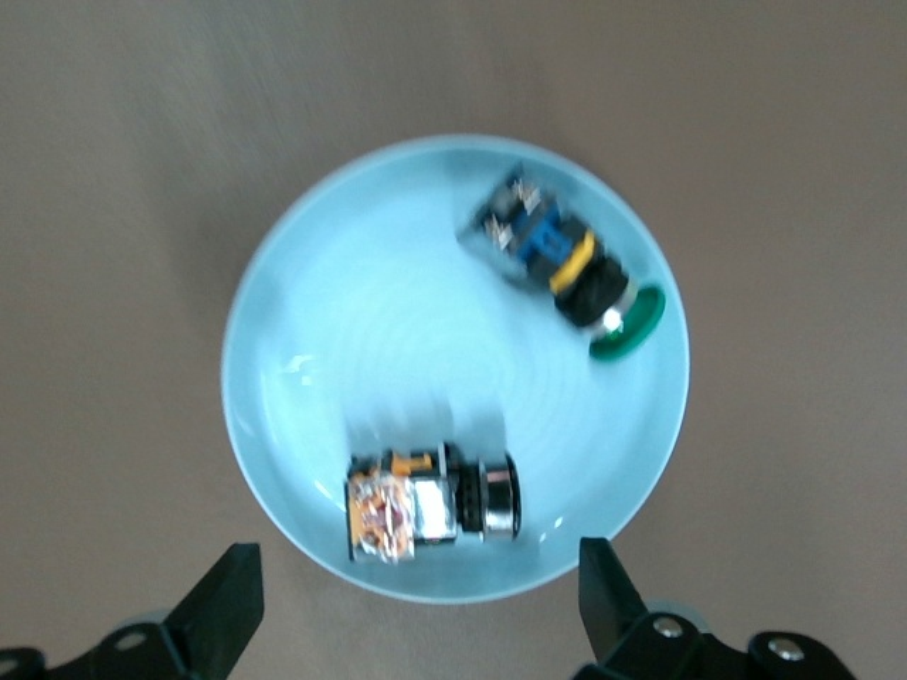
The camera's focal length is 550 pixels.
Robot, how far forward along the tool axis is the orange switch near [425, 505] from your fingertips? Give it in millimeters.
45

